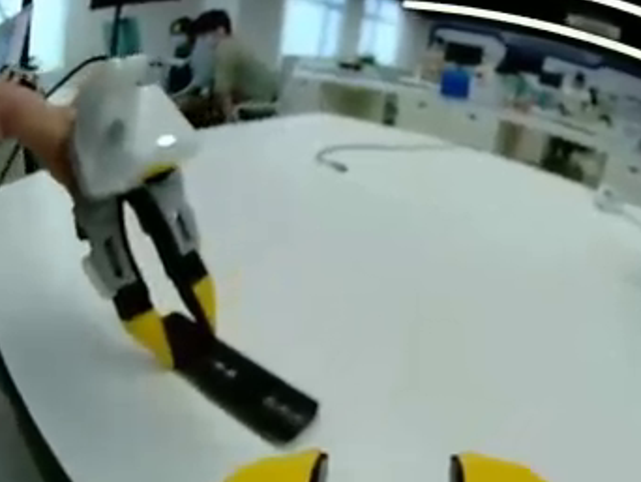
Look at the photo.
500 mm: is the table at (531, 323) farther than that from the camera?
No.
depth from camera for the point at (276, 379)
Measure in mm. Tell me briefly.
Looking through the camera, the point at (276, 379) is about 257 mm away.
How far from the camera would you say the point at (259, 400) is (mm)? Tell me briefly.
The point at (259, 400) appears at a camera distance of 240 mm.
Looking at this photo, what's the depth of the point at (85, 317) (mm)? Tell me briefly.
The range from the camera to the point at (85, 317) is 312 mm.
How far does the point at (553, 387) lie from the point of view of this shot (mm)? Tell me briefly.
The depth of the point at (553, 387) is 267 mm.
